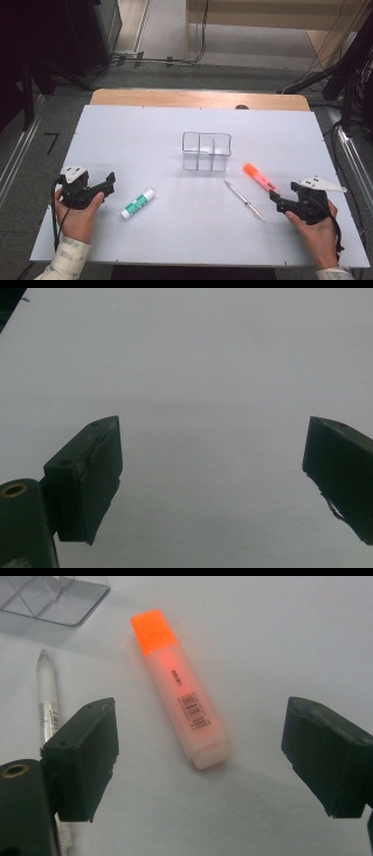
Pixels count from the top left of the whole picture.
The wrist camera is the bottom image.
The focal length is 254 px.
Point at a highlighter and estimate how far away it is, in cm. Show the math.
Pixel: (180, 689)
Edges: (161, 696), (198, 680)
Span in the image = √((198 − 161)² + (696 − 680)²) = 40 px
Physical span ≈ 2.4 cm
Depth = focal length × physical span ÷ span in the image = 254 × 2.4 ÷ 40 = 15.2 cm
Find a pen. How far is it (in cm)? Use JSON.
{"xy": [49, 702], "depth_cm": 16.2}
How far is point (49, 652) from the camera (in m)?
0.195
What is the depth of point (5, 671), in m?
0.188
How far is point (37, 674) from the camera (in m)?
0.174
